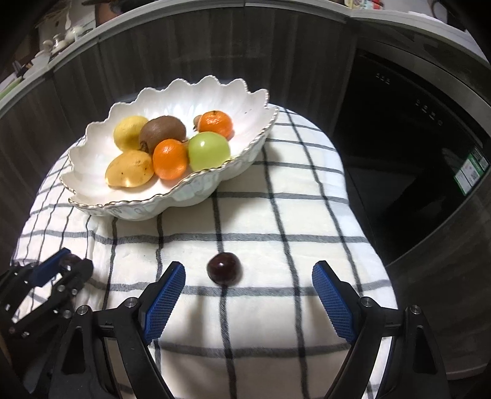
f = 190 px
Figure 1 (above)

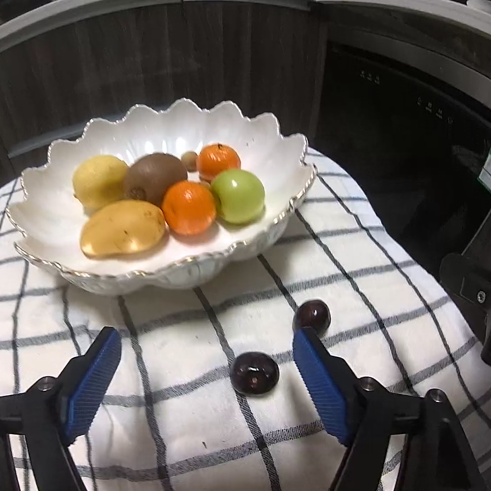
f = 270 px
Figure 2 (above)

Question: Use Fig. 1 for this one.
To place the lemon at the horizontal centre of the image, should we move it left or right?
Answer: right

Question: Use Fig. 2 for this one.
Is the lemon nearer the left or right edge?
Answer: left

